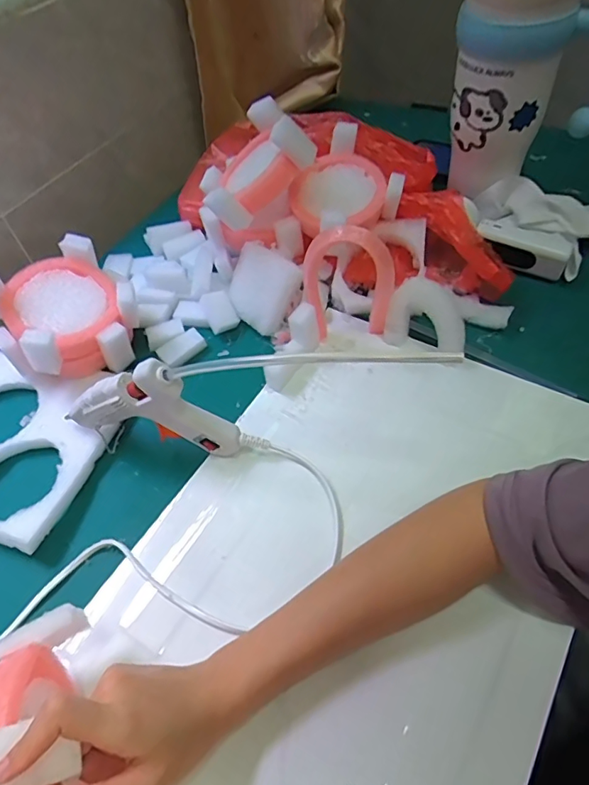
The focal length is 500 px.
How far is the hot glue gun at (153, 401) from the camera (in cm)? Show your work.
Opposite edges: (70, 409), (240, 446)
Physical size ≈ 14.2 cm
Size in pixels = √((240 − 70)² + (446 − 409)²) = 174 px
Distance = focal length × physical size / size in pixels = 500 × 14.2 / 174 = 40.8 cm
